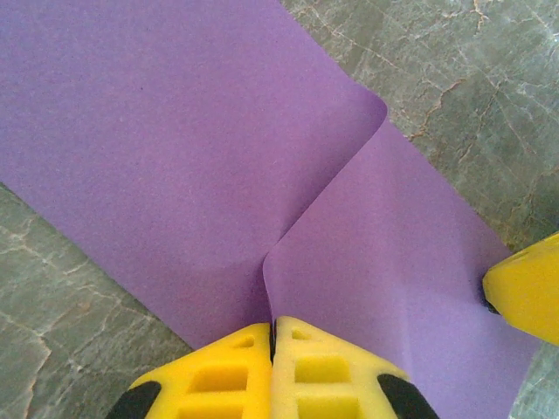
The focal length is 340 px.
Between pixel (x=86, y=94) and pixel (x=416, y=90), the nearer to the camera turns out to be pixel (x=86, y=94).
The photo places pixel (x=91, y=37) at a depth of 9.2 centimeters.
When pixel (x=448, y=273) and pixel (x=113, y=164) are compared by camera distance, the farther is pixel (x=448, y=273).
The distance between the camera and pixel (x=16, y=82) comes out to 8.5 centimeters.
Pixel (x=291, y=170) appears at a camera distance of 10.5 centimeters.
